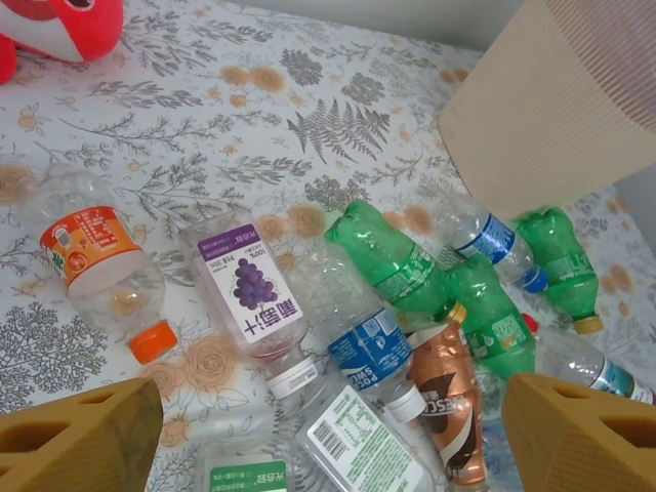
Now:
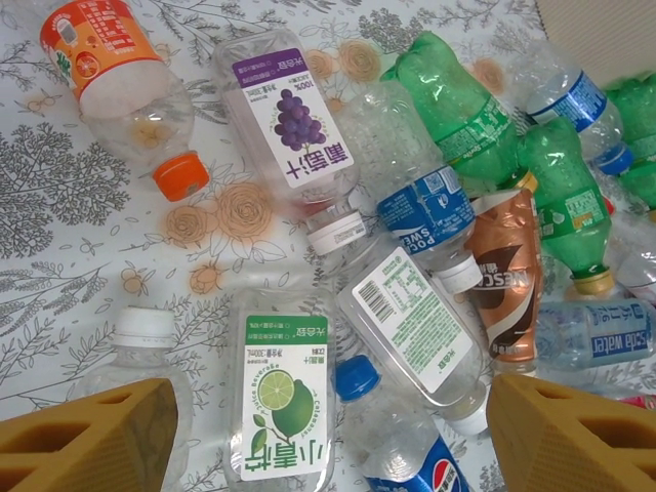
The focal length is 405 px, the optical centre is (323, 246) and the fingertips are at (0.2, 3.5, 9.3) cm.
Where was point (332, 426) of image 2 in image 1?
out of view
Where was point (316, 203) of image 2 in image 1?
[271, 354]
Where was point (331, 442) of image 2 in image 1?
out of view
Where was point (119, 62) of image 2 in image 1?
[104, 257]
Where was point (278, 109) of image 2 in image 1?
[236, 275]
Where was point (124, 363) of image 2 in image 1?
out of view
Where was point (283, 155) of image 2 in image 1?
[241, 315]
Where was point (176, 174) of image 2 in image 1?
[148, 343]
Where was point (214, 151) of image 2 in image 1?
[183, 310]
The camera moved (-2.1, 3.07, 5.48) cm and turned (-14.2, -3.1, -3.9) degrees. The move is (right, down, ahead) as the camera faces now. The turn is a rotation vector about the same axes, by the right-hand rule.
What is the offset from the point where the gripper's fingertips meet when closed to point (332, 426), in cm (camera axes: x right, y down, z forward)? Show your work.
Match in image 1: out of view, so can't triangulate
Depth ≈ 25.2 cm
Right of the camera = (x − centre x) × depth ÷ focal length = (332 − 323) × 25.2 ÷ 405 = 0.6 cm
Down from the camera = (y − centre y) × depth ÷ focal length = (426 − 246) × 25.2 ÷ 405 = 11.2 cm
Offset = (right, down, depth) − fingertips = (0.6, 11.2, 25.2) − (0.2, 3.5, 9.3) = (0.4, 7.7, 15.9) cm
Between the fingers? no
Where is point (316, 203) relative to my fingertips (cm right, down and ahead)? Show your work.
Match in image 1: (271, 354)
Lens distortion: small
Without the rotation = (271, 354) rotated by (14.2, 3.1, 3.9) degrees = (291, 248)
Parallax in y = 248 − 203 = 45 px
Pixels from centre = 248 − 246 = 2 px
Depth = (focal length × move down − pixels from centre × move ahead) ÷ parallax = (405 × 3.07 − 2 × 5.48) ÷ 45 = (1243.35 − 10.96) ÷ 45 = 1232.39 ÷ 45 = 27.4 cm
Right of the camera = (x − centre x) × depth ÷ focal length = (316 − 323) × 27.4 ÷ 405 = -0.5 cm
Down from the camera = (y − centre y) × depth ÷ focal length = (203 − 246) × 27.4 ÷ 405 = -2.9 cm
Offset = (right, down, depth) − fingertips = (-0.5, -2.9, 27.4) − (0.2, 3.5, 9.3) = (-0.7, -6.4, 18.1) cm
Between the fingers? no
